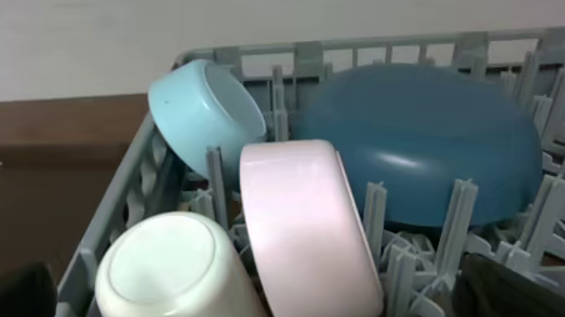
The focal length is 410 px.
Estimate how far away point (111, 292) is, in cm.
15.4
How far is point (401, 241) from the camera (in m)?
0.289
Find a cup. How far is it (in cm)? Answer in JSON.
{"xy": [170, 283], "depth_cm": 15.3}
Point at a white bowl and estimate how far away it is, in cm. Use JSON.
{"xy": [309, 238], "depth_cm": 18.0}
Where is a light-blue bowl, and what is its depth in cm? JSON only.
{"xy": [209, 115], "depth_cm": 32.1}
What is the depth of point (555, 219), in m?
0.249
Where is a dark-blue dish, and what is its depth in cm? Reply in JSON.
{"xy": [416, 146], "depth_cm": 27.4}
